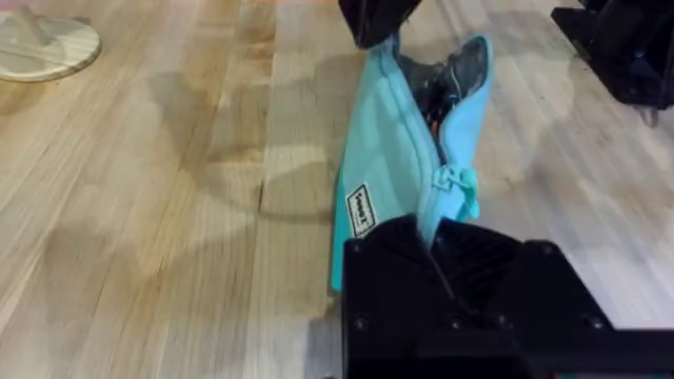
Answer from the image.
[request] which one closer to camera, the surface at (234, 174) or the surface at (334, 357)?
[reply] The surface at (334, 357).
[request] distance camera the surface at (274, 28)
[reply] Around 0.448 meters.
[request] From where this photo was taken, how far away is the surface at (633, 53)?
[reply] Around 0.446 meters.
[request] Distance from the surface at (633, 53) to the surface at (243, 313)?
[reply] Around 0.513 meters.
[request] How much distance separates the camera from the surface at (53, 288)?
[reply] Around 0.238 meters.
